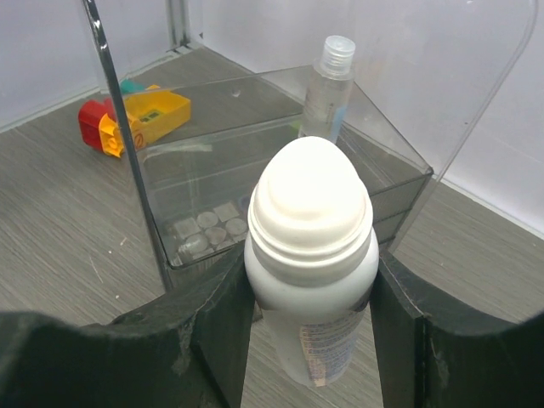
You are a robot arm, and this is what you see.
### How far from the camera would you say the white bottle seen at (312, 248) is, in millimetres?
about 96 millimetres

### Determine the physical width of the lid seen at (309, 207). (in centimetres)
about 3 centimetres

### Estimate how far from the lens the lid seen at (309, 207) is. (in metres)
about 0.09 metres

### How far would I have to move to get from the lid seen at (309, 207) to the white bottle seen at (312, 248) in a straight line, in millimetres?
about 11 millimetres

